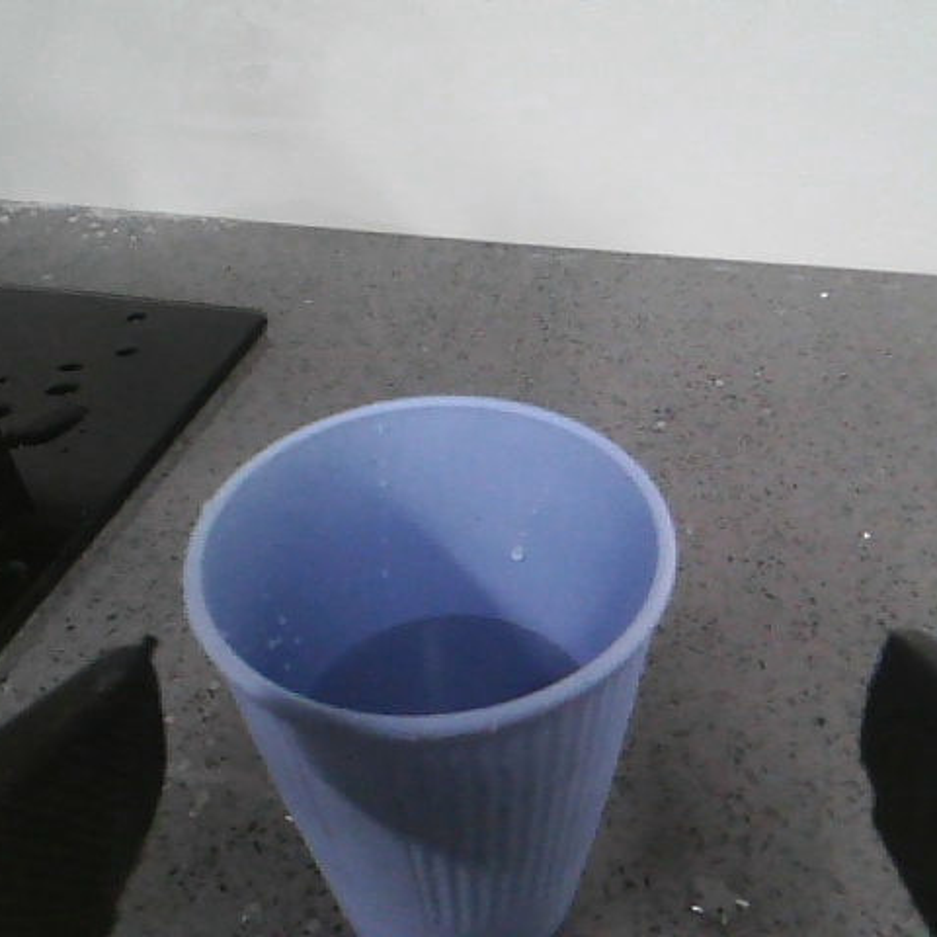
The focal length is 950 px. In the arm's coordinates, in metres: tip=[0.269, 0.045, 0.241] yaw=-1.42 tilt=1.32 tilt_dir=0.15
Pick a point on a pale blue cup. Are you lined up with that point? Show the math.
Pale blue cup: at (442, 760)
Spot straight below the gripper: below the picture
Gap right in the picture ≈ -0.013 m
Gap up in the picture ≈ 0.008 m
Picture right, in the arm's axes = (cos(yaw), sin(yaw)) = (cos(-1.42), sin(-1.42)) = (0.150, -0.989)
Picture up, in the arm's axes = (-sin(yaw), cos(yaw)) = (0.989, 0.150)
Move = gap right · picture right + gap up · picture up = -0.013 · (0.150, -0.989) + 0.008 · (0.989, 0.150) = (0.006, 0.014) m
Goal = tip + move = (0.269, 0.045) + (0.006, 0.014) = (0.275, 0.059) m
Length of the move = √(0.006² + 0.014²) = 0.015 m
Lined up (within 0.02 m)? 0.015 < 0.02, so yes
